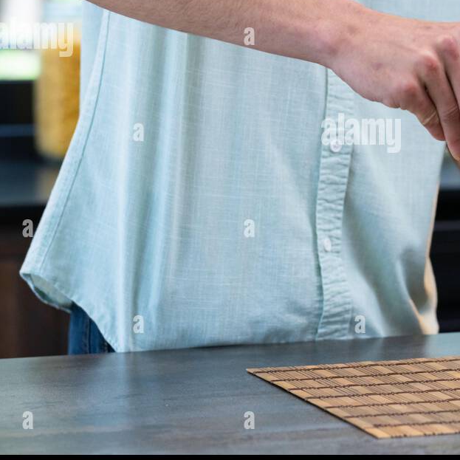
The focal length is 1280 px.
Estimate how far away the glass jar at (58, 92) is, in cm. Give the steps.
Edges: (59, 22), (55, 160)
Actual size ≈ 28.2 cm
Size in the image = √((59 − 55)² + (160 − 22)²) = 138 px
Distance from the camera = focal length × actual size ÷ size in the image = 1280 × 28.2 ÷ 138 = 261.6 cm
